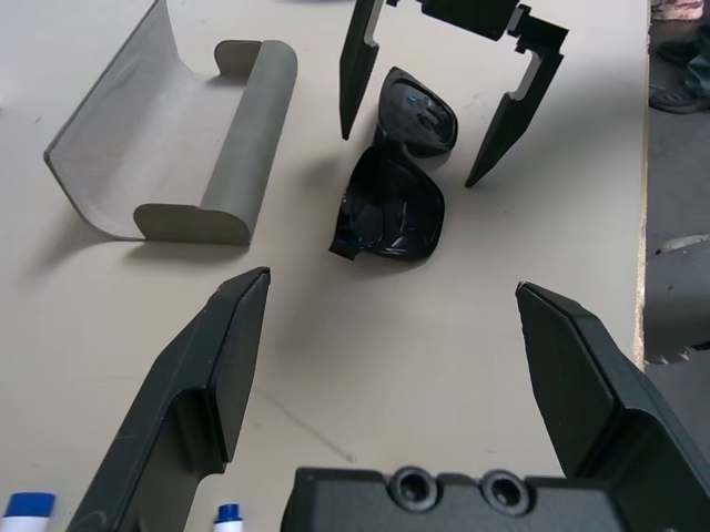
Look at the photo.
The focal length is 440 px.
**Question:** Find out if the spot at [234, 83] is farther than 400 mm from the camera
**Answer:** nope

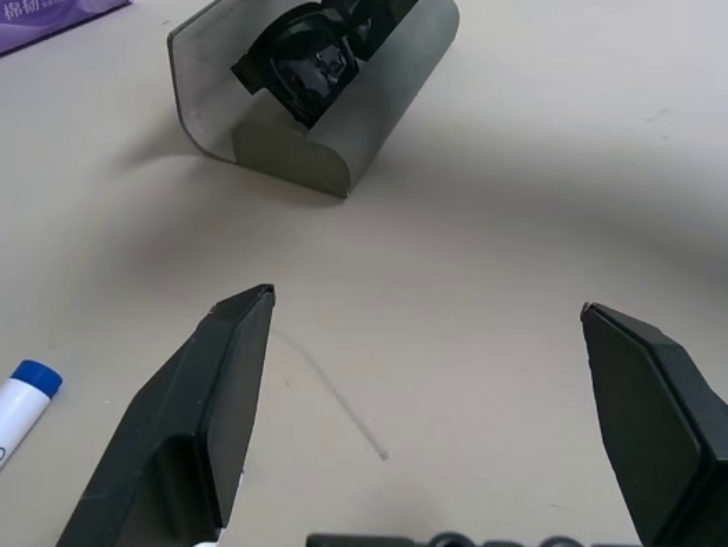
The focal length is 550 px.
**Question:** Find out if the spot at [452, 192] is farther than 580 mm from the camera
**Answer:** nope

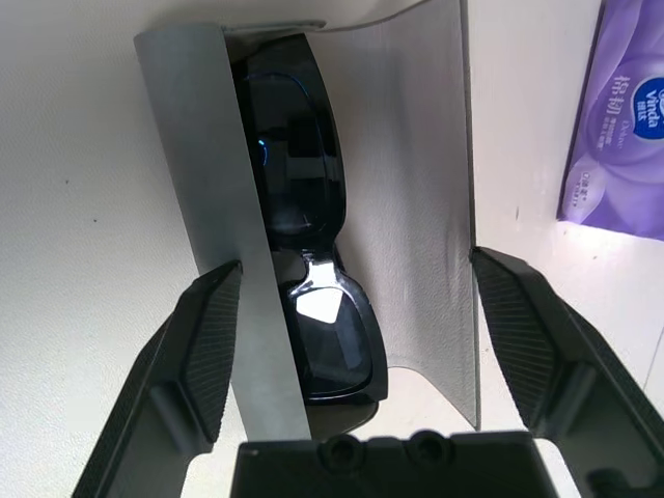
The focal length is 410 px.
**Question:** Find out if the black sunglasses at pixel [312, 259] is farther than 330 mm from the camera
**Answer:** nope

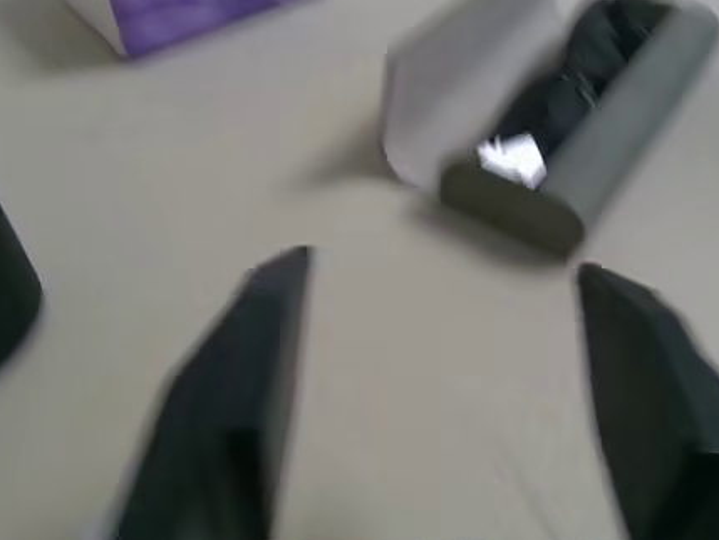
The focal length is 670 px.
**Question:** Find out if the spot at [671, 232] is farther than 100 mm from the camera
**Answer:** yep

